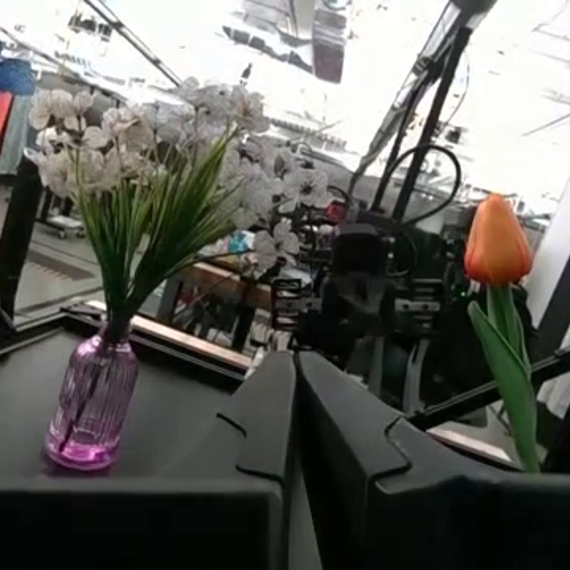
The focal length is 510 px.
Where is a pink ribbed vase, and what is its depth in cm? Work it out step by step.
Pixel: (98, 385)
Edges: (74, 469), (109, 341)
Apparent span = √((109 − 74)² + (469 − 341)²) = 133 px
Real span ≈ 11.4 cm
Distance = focal length × real span ÷ apparent span = 510 × 11.4 ÷ 133 = 43.7 cm
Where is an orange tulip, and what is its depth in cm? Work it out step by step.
Pixel: (499, 258)
Edges: (497, 195), (497, 284)
Apparent span = 284 − 195 = 89 px
Real span ≈ 4.6 cm
Distance = focal length × real span ÷ apparent span = 510 × 4.6 ÷ 89 = 26.4 cm
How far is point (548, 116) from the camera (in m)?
4.626
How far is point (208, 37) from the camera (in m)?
5.045
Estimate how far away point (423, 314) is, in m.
0.551
